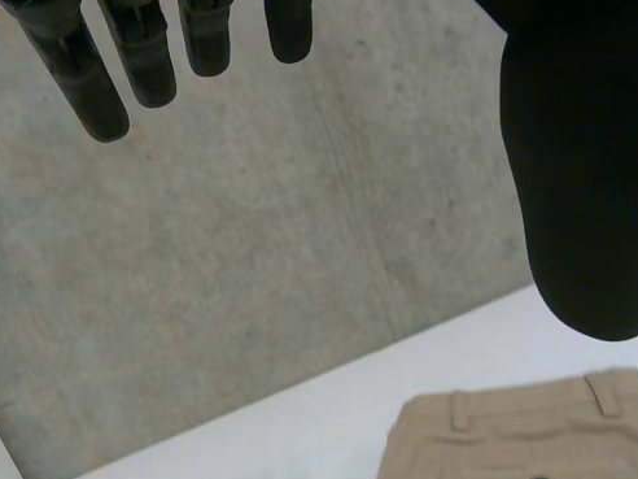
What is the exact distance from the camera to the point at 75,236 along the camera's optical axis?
0.646 metres

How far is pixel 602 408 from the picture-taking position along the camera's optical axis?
412 mm

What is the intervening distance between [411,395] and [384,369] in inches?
3.28

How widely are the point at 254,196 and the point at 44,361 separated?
355mm

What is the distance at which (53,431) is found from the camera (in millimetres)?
672

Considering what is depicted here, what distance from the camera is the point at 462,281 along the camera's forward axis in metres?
0.775

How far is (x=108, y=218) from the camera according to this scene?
0.652 meters

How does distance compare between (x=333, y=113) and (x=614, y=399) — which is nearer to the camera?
(x=614, y=399)

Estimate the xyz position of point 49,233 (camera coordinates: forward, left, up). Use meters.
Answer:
(0.640, 0.344, 0.008)

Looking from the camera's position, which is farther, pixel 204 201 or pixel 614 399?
pixel 204 201

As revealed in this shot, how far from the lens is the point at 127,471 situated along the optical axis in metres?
0.659

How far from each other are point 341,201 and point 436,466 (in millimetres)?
390

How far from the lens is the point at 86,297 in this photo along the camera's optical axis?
658 mm

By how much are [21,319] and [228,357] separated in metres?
0.275

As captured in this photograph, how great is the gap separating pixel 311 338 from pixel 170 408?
0.222m

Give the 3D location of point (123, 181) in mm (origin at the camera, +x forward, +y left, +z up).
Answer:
(650, 251, 75)

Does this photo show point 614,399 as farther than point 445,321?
No

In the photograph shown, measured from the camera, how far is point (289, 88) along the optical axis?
2.234 feet

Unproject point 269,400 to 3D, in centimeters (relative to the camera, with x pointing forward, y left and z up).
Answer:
(71.5, 7.1, -22.9)

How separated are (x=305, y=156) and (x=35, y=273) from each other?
384mm

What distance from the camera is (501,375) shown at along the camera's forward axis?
58.5cm
